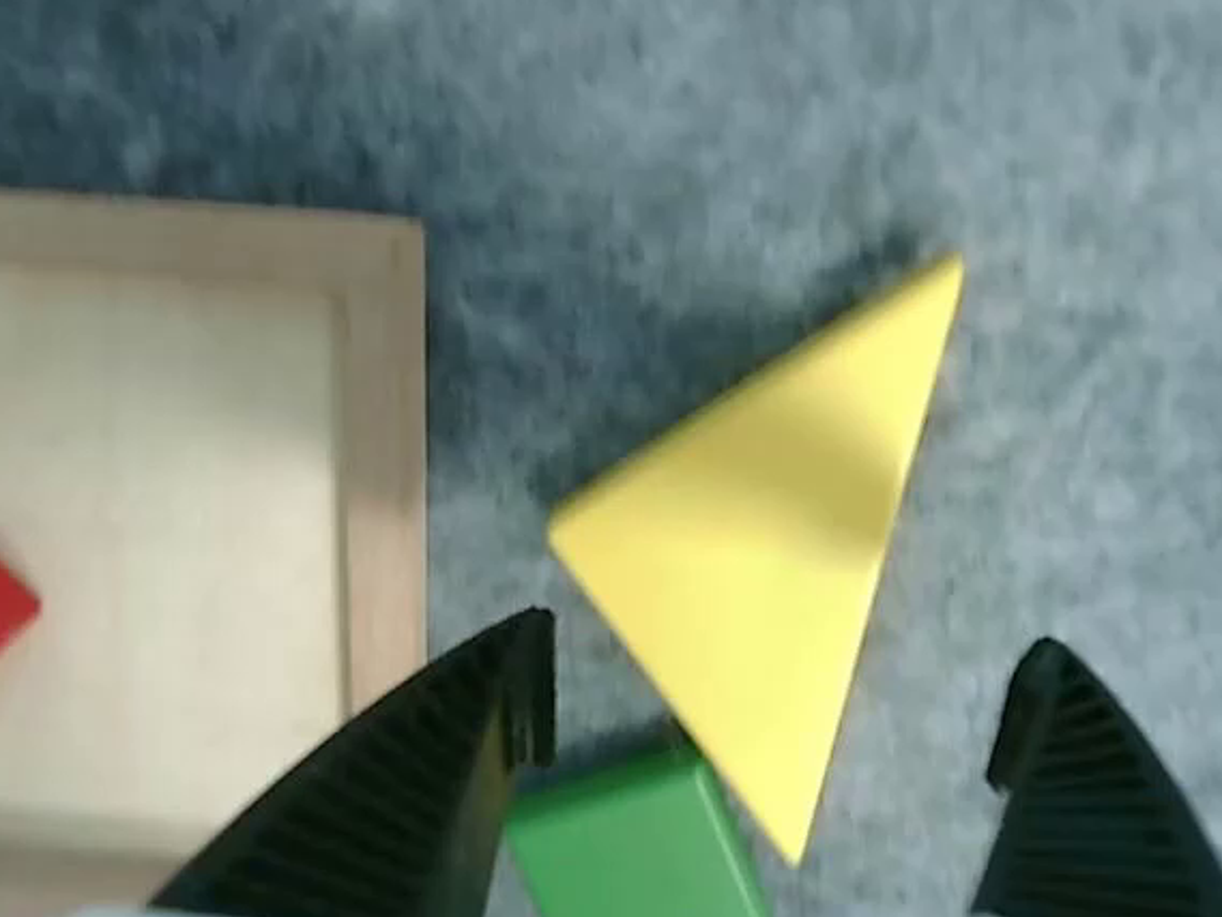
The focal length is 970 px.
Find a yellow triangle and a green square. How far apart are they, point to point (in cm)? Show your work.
Yellow triangle: at (765, 510), depth ≈ 13.6 cm
Green square: at (641, 855), depth ≈ 15.4 cm
Difference in the image plane ≈ 5.8 cm
Depth difference = 15.4 − 13.6 = 1.8 cm
Distance = √(difference in the image plane² + depth difference²) = √(5.8² + 1.8²) = 6.1 cm
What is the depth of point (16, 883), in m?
0.168
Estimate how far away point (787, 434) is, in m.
0.133
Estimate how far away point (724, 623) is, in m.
0.142
